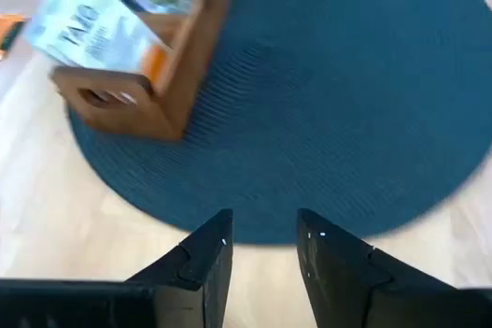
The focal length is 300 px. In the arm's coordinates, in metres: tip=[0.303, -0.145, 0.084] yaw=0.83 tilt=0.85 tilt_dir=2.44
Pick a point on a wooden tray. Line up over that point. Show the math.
Wooden tray: at (149, 115)
Spot straight below the gripper: (252, 272)
Offset right in the image: about -0.068 m
Offset up in the image: about 0.100 m
Image right, in the arm's axes = (cos(yaw), sin(yaw)) = (cos(0.83), sin(0.83)) = (0.675, 0.738)
Image up, in the arm's axes = (-sin(yaw), cos(yaw)) = (-0.738, 0.675)
Move = offset right * image right + offset up * image up = -0.068 * (0.675, 0.738) + 0.100 * (-0.738, 0.675) = (-0.120, 0.017) m
Goal = tip + move = (0.303, -0.145) + (-0.120, 0.017) = (0.183, -0.128) m
Length of the move = sqrt((-0.120)^2 + 0.017^2) = 0.121 m
Lined up before the move (within 0.02 m)? 0.121 >= 0.02, so no
